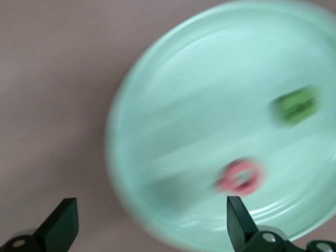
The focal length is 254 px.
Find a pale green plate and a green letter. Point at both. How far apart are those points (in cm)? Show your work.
Pale green plate: at (174, 115), depth ≈ 19.8 cm
Green letter: at (297, 104), depth ≈ 19.8 cm
Gap across the image ≈ 9.8 cm
Depth gap = 19.8 - 19.8 = 0.0 cm
Distance = sqrt(gap across the image^2 + depth gap^2) = sqrt(9.8^2 + 0.0^2) = 9.8 cm
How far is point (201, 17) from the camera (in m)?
0.161
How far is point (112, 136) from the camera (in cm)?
20.4
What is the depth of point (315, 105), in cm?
19.9
